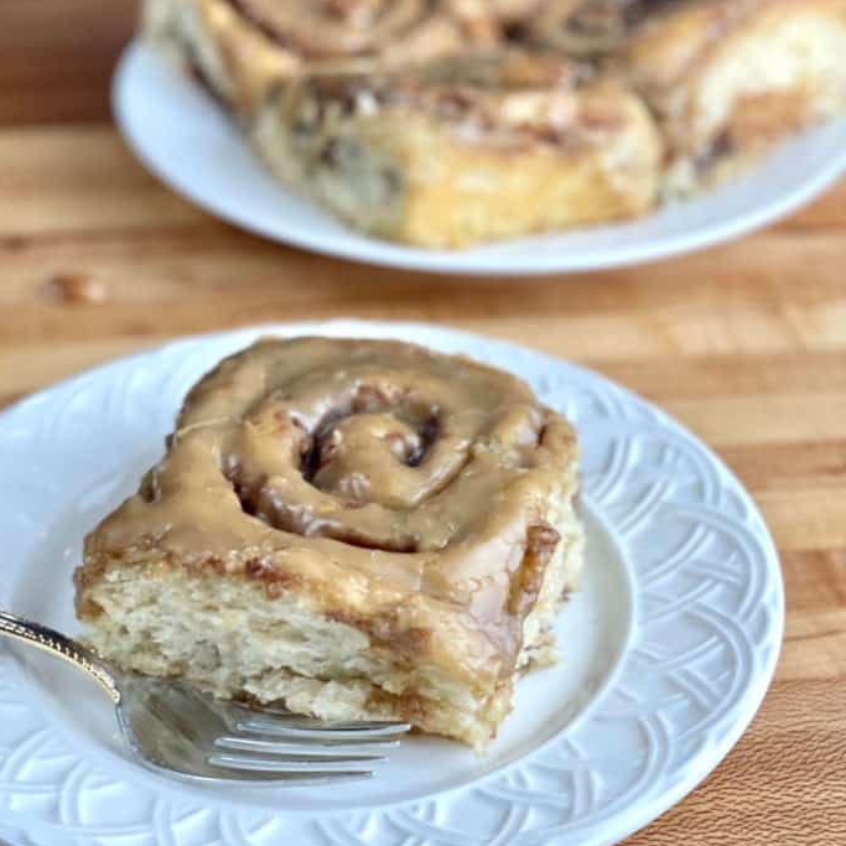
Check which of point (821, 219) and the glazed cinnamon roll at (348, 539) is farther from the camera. point (821, 219)
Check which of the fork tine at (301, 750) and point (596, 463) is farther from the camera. point (596, 463)
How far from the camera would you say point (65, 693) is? 51.2 cm
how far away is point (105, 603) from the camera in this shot 51.1 cm
